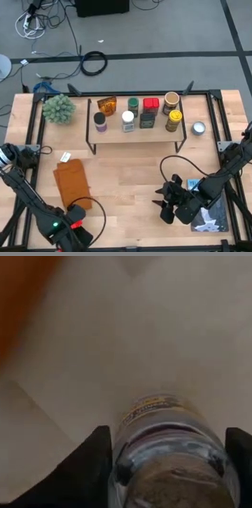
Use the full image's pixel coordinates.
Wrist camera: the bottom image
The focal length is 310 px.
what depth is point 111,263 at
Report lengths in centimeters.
Its depth is about 11.9cm.
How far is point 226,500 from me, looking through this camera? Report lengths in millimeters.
Estimated at 80mm.
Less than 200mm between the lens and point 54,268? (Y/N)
Y
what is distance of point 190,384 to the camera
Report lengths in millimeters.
The camera is 134mm from point 190,384.
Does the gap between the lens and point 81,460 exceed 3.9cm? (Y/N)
Y
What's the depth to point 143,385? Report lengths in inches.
It's roughly 5.3in from the lens.
